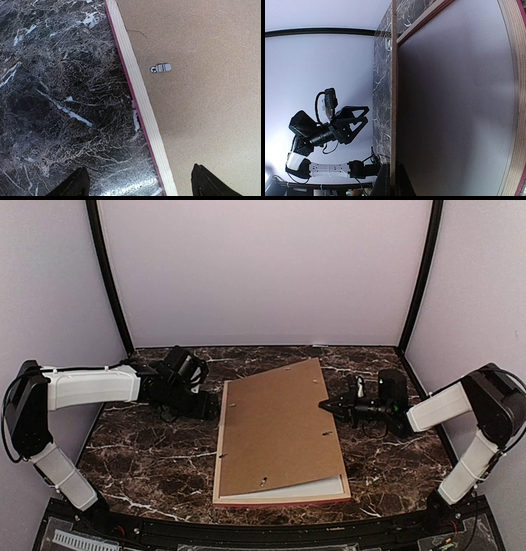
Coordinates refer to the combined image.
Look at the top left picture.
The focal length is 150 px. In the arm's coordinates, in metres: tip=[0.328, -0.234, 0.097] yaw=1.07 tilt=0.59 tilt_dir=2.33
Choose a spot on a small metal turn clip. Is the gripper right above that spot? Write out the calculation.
Small metal turn clip: at (161, 68)
Spot straight below the gripper: (126, 150)
Offset right in the picture ≈ 0.040 m
Offset up in the picture ≈ 0.097 m
Picture right, in the arm's axes = (cos(yaw), sin(yaw)) = (cos(1.07), sin(1.07)) = (0.480, 0.877)
Picture up, in the arm's axes = (-sin(yaw), cos(yaw)) = (-0.877, 0.480)
Move = offset right × picture right + offset up × picture up = 0.040 × (0.480, 0.877) + 0.097 × (-0.877, 0.480) = (-0.066, 0.082) m
Goal = tip + move = (0.328, -0.234) + (-0.066, 0.082) = (0.262, -0.152) m
Distance to move = √((-0.066)² + 0.082²) = 0.105 m
Lined up (within 0.02 m)? 0.105 ≥ 0.02, so no
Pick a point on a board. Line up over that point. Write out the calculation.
Board: at (211, 77)
Spot straight below the gripper: (126, 150)
Offset right in the picture ≈ 0.112 m
Offset up in the picture ≈ 0.089 m
Picture right, in the arm's axes = (cos(yaw), sin(yaw)) = (cos(1.07), sin(1.07)) = (0.480, 0.877)
Picture up, in the arm's axes = (-sin(yaw), cos(yaw)) = (-0.877, 0.480)
Move = offset right × picture right + offset up × picture up = 0.112 × (0.480, 0.877) + 0.089 × (-0.877, 0.480) = (-0.024, 0.141) m
Goal = tip + move = (0.328, -0.234) + (-0.024, 0.141) = (0.304, -0.093) m
Distance to move = √((-0.024)² + 0.141²) = 0.143 m
Already lined up (within 0.02 m)? 0.143 ≥ 0.02, so no
